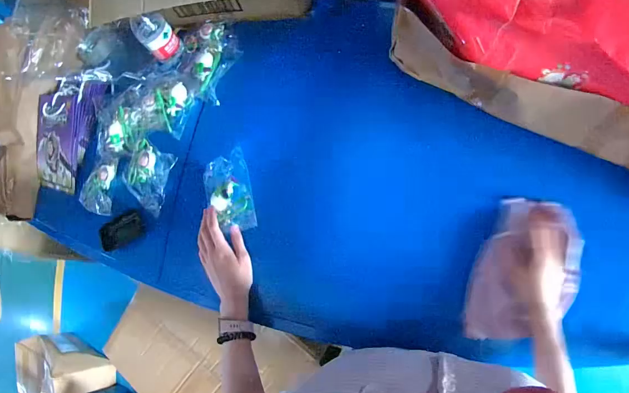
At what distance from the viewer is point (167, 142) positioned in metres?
0.59

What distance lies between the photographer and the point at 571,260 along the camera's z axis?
1.289 ft

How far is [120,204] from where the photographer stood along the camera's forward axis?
592 millimetres

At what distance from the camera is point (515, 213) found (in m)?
0.46

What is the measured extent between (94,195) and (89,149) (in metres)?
0.10

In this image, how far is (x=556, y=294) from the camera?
38.8 cm

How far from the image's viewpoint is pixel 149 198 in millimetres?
565

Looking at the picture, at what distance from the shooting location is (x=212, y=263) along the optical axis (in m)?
0.50

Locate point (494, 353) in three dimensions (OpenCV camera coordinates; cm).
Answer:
(25.4, 23.5, 41.0)

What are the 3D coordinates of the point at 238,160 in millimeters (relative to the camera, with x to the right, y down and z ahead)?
(-119, -55, 526)

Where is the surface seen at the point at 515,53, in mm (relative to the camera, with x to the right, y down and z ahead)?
(225, -164, 315)

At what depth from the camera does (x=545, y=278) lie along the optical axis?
39.5 cm

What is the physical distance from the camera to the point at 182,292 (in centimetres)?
64.7
